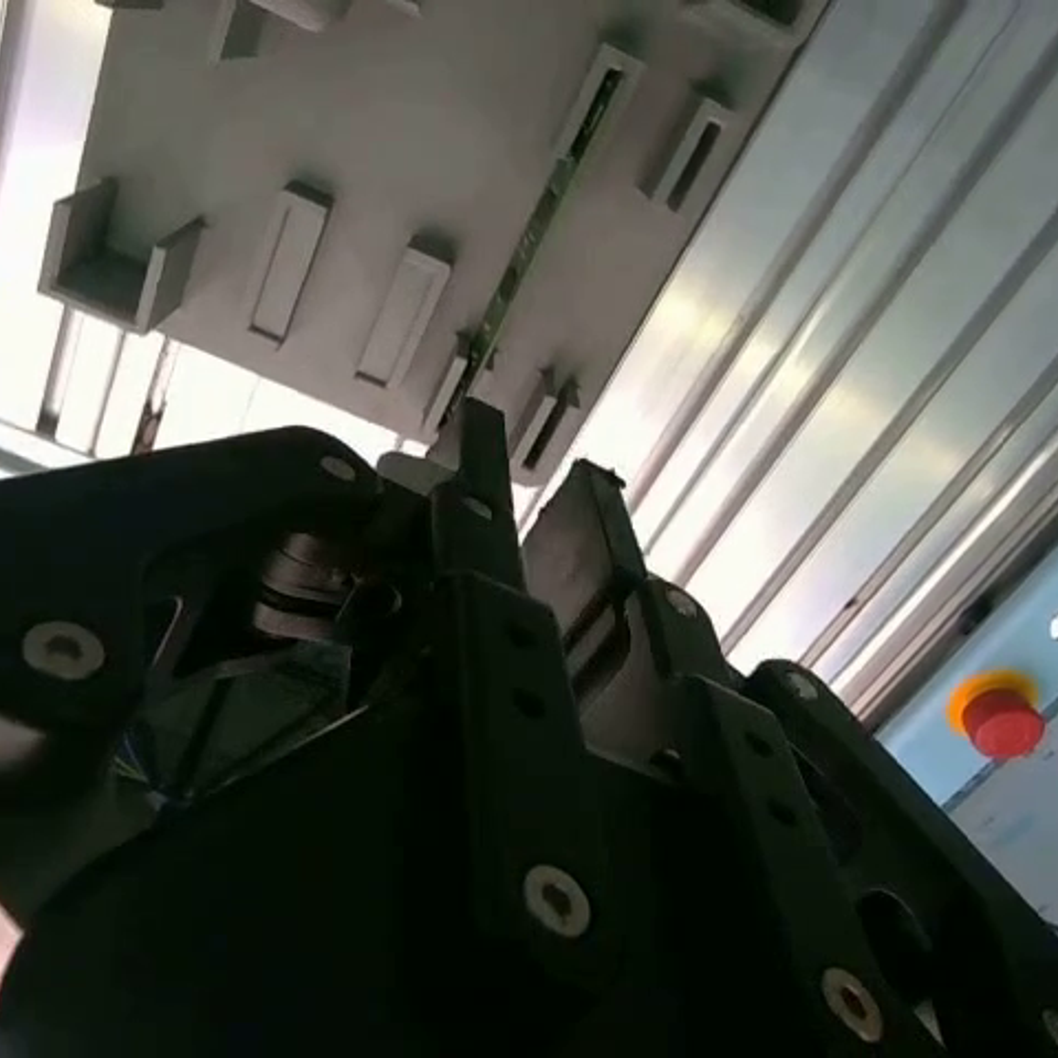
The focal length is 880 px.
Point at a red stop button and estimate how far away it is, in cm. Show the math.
Location: (1001, 715)
Opposite edges: (984, 674), (1006, 759)
Size in the image = sqrt((1006 - 984)**2 + (759 - 674)**2) = 88 px
Real size ~ 3.7 cm
Distance from the camera = focal length * real size / size in the image = 880 * 3.7 / 88 = 37.0 cm
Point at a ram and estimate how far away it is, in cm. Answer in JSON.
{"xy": [541, 210], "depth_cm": 30.8}
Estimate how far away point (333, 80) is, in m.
0.289
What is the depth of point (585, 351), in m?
0.336
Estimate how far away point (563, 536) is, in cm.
15.0
